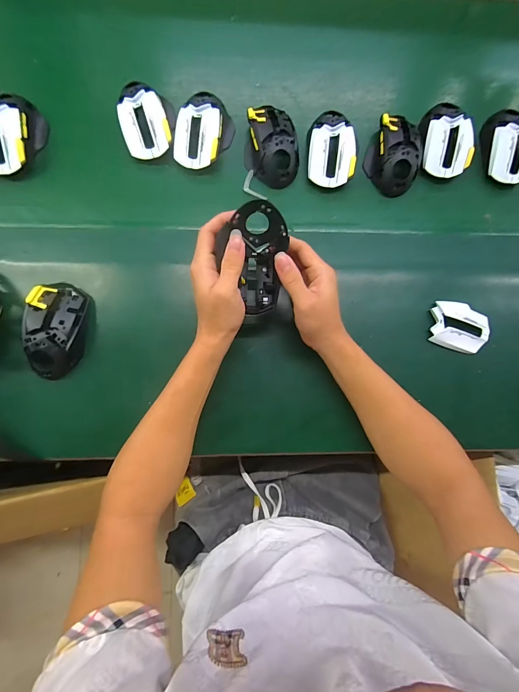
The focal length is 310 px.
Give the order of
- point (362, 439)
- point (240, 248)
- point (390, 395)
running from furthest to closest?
point (362, 439) → point (390, 395) → point (240, 248)

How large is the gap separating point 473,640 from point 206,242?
0.417 m

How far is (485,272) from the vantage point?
0.436 meters

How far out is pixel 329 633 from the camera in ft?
1.014

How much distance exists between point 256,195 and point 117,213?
193 mm

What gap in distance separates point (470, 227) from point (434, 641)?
0.491 meters

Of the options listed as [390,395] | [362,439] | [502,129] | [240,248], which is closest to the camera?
[240,248]

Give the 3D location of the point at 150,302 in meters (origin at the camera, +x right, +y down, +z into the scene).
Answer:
(-0.147, -0.059, 0.425)

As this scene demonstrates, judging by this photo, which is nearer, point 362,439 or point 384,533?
point 362,439

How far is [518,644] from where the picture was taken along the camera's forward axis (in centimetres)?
22.3

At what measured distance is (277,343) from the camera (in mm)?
423

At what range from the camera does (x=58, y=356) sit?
1.245ft

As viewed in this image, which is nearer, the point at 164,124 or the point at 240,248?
the point at 240,248

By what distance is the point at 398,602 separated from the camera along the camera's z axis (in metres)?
0.330

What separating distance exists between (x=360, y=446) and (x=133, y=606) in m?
0.288

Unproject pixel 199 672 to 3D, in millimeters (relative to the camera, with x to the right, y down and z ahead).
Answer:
(-47, 253, 243)

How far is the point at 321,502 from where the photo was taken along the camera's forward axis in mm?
505

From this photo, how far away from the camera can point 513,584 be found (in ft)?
0.822

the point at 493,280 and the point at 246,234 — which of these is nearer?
the point at 246,234

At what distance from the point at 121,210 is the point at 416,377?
0.465 metres

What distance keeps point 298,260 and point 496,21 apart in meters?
0.673

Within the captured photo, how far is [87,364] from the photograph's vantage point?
41.3 cm

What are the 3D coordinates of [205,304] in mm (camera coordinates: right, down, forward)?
(-57, -43, 327)
